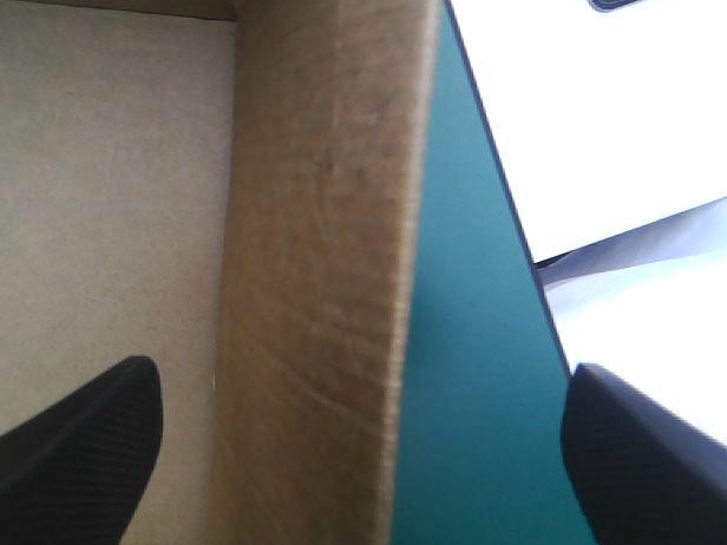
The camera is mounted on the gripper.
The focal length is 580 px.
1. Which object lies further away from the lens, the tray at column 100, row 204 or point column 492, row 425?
point column 492, row 425
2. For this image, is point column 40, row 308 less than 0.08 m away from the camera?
no
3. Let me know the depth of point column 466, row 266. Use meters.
0.234 m
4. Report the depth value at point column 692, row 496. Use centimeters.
8.1 cm
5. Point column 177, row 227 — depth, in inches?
7.7 in
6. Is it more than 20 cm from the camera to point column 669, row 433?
no
